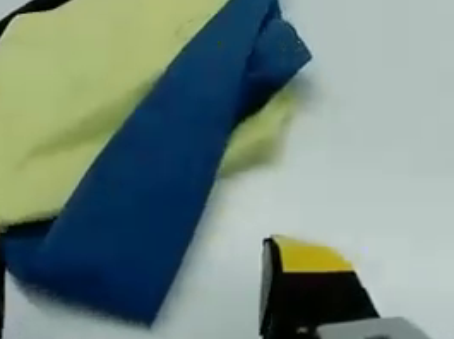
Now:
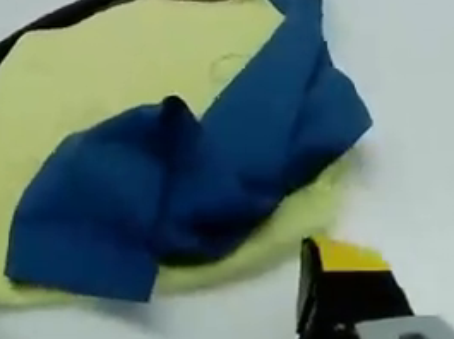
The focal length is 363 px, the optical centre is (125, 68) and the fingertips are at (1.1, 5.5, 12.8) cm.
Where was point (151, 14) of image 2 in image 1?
out of view
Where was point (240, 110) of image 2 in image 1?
[199, 61]
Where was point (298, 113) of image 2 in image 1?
[248, 58]
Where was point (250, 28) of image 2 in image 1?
out of view
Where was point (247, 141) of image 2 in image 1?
[205, 87]
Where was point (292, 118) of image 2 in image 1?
[243, 64]
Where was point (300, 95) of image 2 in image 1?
[251, 43]
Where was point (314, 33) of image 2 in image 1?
out of view
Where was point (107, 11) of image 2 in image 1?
out of view
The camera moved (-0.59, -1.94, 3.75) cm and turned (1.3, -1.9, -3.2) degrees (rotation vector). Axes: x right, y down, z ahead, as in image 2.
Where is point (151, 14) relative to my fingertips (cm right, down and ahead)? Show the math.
Match in image 1: out of view, so can't triangulate
Depth ~ 32.3 cm
Right of the camera = (x - centre x) * depth / focal length = (151 - 125) * 32.3 / 363 = 2.3 cm
Down from the camera = (y - centre y) * depth / focal length = (14 - 68) * 32.3 / 363 = -4.8 cm
From the fingertips = (right, down, depth) - fingertips = (2.3, -4.8, 32.3) - (1.1, 5.5, 12.8) = (1.2, -10.3, 19.5) cm
Between the fingers? no
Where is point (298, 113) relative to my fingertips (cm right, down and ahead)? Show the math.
Match in image 1: (248, 58)
Lens distortion: too large to triangulate
Depth ~ 15.8 cm
Right of the camera ~ 8.2 cm
Down from the camera ~ 2.2 cm
From the fingertips = (right, down, depth) - fingertips = (8.2, 2.2, 15.8) - (1.1, 5.5, 12.8) = (7.1, -3.3, 3.0) cm
Between the fingers? no
